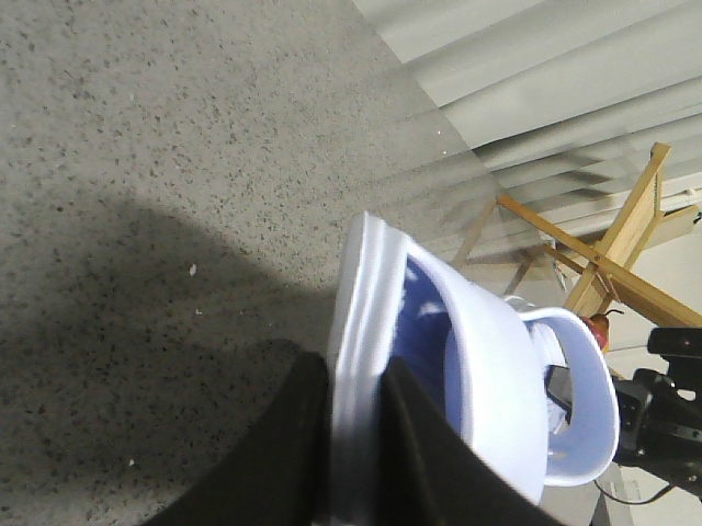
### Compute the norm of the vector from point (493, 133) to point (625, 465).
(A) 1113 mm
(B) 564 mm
(B) 564 mm

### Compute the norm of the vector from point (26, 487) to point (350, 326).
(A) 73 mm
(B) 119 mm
(B) 119 mm

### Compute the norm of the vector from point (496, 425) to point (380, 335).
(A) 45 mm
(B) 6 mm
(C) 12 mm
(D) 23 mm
(A) 45 mm

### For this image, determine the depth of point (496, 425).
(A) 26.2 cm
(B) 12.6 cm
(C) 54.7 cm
(B) 12.6 cm

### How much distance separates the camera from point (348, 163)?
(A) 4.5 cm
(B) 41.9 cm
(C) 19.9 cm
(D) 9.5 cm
(B) 41.9 cm

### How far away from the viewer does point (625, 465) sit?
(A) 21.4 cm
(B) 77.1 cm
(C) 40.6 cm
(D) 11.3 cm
(C) 40.6 cm

